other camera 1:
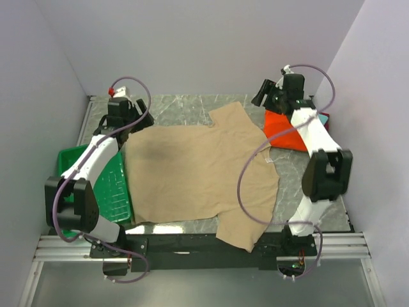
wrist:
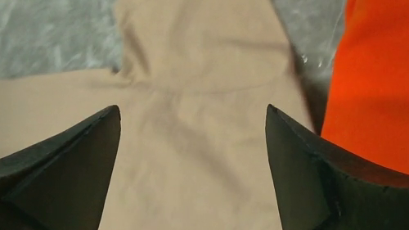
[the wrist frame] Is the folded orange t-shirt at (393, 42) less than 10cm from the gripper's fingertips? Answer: no
